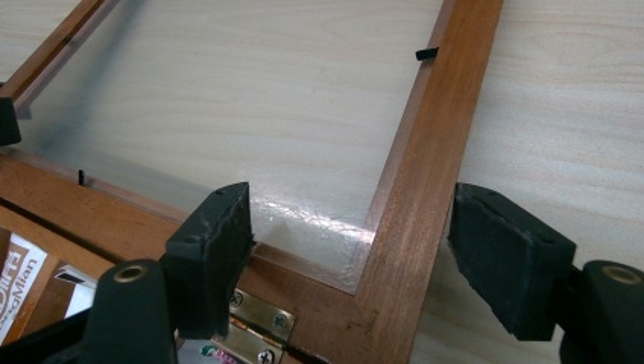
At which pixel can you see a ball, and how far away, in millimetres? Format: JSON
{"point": null, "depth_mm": null}

From where the camera is, is the surface at x=207, y=120 the more distant one compared to the surface at x=207, y=323? Format: JSON
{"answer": true}

Which sits in front relative to the camera, the brass hinges or the surface at x=152, y=138? Format: JSON
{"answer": "brass hinges"}

